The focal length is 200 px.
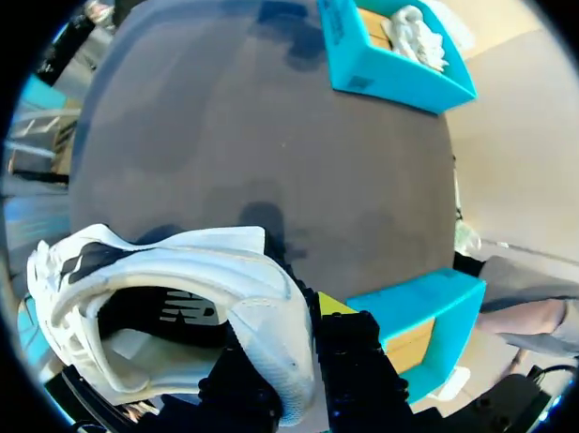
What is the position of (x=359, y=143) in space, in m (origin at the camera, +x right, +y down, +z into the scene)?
(0.127, -0.134, 0.328)

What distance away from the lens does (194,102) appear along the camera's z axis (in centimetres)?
28.3

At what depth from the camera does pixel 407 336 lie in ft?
1.273

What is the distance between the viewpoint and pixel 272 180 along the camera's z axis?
0.314 metres

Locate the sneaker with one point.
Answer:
(207, 291)

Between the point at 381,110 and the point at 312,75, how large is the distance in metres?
0.155

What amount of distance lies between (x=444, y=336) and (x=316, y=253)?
46.5 cm

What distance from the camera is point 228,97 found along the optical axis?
291mm

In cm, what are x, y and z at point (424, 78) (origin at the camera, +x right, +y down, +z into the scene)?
(22.3, -24.1, 21.5)

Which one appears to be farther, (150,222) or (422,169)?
(422,169)

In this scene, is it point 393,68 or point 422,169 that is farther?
point 422,169

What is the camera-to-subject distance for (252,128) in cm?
30.2

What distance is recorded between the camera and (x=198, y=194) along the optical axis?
0.299 meters

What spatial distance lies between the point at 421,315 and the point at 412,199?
234 millimetres

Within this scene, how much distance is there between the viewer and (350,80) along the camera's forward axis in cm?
27.1

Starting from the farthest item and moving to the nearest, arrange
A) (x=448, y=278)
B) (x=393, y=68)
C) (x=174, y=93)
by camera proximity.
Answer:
1. (x=448, y=278)
2. (x=174, y=93)
3. (x=393, y=68)

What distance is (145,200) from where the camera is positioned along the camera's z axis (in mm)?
285

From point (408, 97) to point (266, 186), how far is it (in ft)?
1.134
